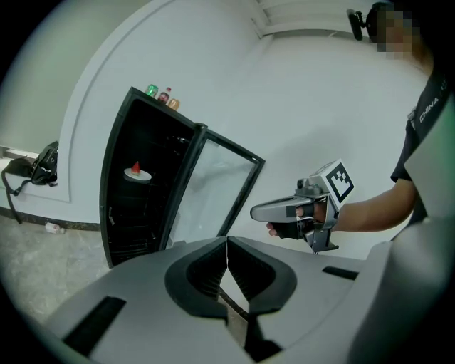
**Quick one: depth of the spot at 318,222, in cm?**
15.1

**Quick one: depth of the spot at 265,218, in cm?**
17.9

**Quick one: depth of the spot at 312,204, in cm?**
15.4

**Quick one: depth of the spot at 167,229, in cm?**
59.4

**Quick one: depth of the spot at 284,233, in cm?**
18.5

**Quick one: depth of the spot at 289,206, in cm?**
15.7

